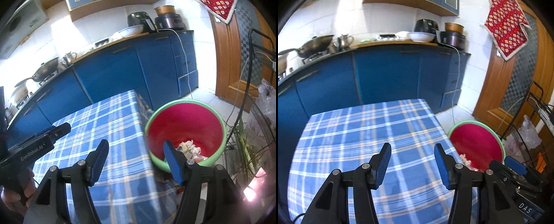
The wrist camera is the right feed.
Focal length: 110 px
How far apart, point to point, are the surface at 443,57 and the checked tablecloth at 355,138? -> 914 millimetres.
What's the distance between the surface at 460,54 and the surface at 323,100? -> 1273 millimetres.
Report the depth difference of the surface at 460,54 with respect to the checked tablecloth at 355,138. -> 643 millimetres.
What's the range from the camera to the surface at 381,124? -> 332 millimetres.
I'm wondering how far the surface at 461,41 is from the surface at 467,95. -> 707 millimetres.
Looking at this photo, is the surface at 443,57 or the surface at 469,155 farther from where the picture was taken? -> The surface at 443,57.
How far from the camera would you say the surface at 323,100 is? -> 441 millimetres.
